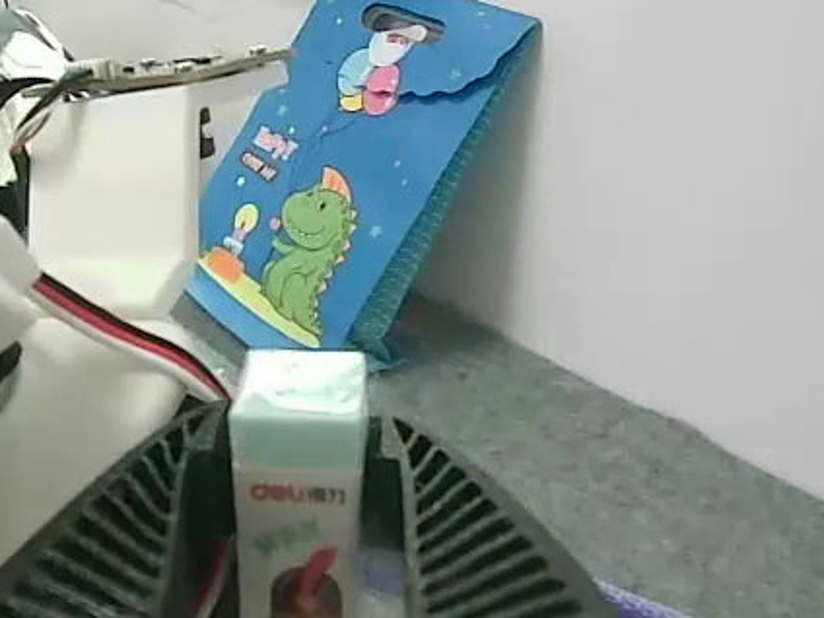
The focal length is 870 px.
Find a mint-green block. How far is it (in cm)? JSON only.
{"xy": [298, 554], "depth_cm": 12.1}
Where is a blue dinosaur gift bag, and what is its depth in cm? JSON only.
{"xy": [348, 175], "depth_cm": 59.7}
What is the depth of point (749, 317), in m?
0.476
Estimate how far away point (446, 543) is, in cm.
9.8
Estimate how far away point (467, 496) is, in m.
0.108
